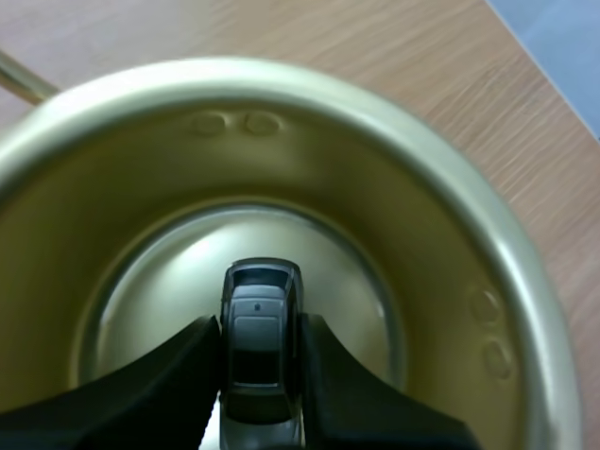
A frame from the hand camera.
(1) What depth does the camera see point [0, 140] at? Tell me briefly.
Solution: Around 0.085 m.
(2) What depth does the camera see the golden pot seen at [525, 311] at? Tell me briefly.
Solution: Around 0.090 m.
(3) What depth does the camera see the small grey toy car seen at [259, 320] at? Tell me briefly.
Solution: Around 0.107 m.
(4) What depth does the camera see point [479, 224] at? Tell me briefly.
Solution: Around 0.093 m.
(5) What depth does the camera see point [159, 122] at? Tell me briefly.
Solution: Around 0.096 m.
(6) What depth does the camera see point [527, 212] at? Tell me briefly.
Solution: Around 0.172 m.
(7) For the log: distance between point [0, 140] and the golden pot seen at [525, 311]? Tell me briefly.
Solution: About 0.133 m, straight-line.
